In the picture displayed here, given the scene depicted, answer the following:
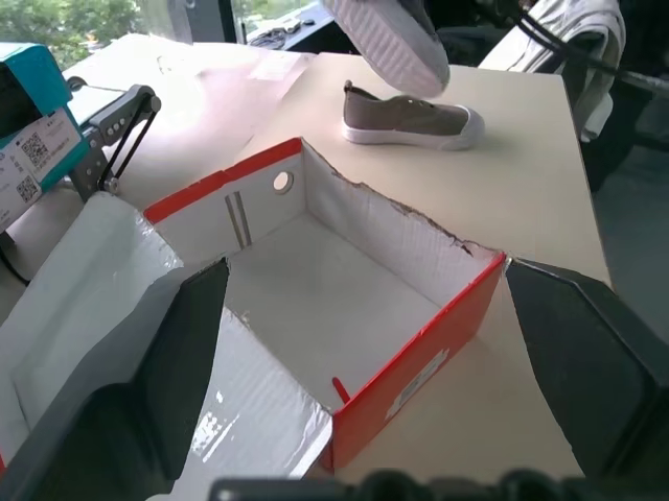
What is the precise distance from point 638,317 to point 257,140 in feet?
1.497

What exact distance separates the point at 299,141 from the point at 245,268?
11.4 centimetres

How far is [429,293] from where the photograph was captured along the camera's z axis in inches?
12.29

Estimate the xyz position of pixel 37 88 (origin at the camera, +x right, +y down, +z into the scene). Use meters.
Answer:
(-0.203, -0.110, 0.280)

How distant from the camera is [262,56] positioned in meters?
0.646

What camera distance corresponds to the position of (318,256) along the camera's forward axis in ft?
1.152

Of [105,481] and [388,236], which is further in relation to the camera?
[388,236]

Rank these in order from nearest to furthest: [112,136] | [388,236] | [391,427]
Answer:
[391,427] → [388,236] → [112,136]

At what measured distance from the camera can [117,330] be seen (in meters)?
0.068

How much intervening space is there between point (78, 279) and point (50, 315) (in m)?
0.033

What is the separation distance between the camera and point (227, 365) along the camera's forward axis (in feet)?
0.694

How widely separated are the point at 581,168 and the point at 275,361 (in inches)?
15.90

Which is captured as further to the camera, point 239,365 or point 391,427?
point 391,427

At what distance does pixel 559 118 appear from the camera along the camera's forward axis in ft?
1.663

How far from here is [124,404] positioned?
0.202 feet

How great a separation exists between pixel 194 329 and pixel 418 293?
0.848 feet

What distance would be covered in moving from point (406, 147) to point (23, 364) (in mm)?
403

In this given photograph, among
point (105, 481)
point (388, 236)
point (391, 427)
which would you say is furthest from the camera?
point (388, 236)

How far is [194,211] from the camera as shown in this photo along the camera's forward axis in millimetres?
311

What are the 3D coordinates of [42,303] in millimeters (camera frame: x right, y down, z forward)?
(-198, 37, 277)

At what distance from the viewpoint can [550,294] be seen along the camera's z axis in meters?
0.086

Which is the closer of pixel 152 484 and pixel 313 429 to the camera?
pixel 152 484

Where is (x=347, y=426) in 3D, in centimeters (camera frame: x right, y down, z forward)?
(0.7, 8.7, 20.2)
